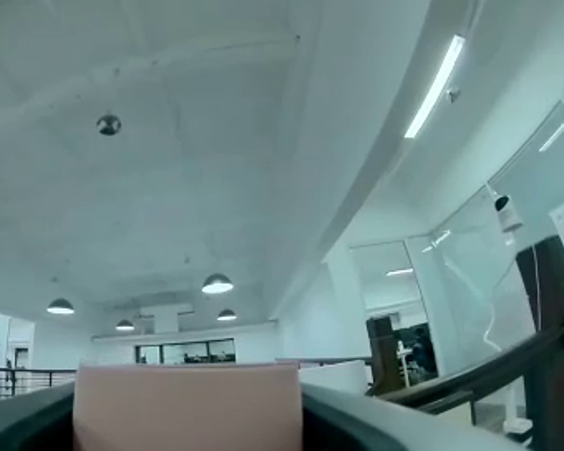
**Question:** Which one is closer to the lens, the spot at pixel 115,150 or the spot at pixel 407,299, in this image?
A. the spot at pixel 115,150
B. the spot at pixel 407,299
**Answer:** A.

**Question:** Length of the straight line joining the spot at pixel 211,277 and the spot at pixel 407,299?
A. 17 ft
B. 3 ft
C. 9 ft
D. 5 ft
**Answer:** C.

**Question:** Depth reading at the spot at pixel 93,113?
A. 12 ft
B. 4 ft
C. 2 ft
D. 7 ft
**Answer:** D.

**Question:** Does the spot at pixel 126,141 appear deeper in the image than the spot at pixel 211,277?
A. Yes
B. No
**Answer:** B.

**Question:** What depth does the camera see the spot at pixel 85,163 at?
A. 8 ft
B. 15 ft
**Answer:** A.

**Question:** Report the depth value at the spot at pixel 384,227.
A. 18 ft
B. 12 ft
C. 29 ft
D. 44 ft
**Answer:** B.

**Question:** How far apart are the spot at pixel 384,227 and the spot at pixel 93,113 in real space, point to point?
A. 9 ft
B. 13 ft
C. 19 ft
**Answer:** B.

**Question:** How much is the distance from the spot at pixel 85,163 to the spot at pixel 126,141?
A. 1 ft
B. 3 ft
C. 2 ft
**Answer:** C.

